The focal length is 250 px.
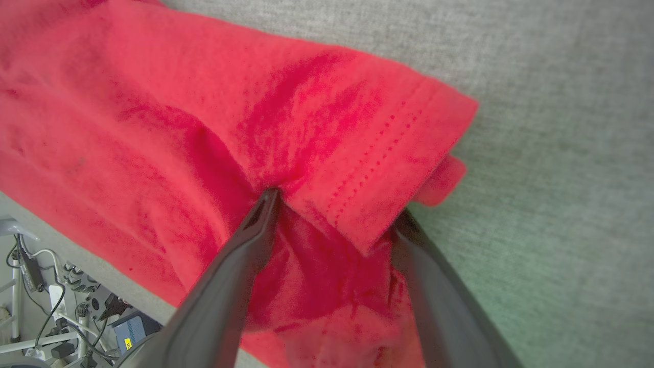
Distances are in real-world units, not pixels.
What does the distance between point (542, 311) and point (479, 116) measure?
0.070 metres

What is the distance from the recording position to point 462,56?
0.077 metres

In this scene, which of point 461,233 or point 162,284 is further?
point 162,284

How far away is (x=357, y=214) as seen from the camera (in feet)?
0.265

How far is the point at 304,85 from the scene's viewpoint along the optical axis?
92 millimetres

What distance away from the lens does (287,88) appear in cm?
9.3

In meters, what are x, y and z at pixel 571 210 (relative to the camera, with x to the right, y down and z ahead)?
(0.076, 0.009, 0.074)

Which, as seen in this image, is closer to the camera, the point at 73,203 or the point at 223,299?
the point at 223,299

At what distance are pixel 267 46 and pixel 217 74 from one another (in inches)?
0.88

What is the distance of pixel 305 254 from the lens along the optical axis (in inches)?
3.99

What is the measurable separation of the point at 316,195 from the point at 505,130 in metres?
0.064

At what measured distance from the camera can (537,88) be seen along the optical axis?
72mm

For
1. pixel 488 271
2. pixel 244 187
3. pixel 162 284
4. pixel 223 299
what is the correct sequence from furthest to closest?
1. pixel 162 284
2. pixel 244 187
3. pixel 488 271
4. pixel 223 299

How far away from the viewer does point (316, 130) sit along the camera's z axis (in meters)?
0.092

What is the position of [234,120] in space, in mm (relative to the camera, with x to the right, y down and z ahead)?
(-35, -23, 97)

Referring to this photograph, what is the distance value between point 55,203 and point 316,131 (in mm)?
190

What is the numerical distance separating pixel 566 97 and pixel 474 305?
0.065 meters

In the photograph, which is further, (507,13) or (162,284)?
(162,284)

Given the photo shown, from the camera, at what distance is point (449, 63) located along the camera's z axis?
7.8cm

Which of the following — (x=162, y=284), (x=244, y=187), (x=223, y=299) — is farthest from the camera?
(x=162, y=284)

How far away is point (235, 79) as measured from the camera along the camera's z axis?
92 millimetres

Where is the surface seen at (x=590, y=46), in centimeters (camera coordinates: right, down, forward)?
(7.6, -3.8, 6.6)
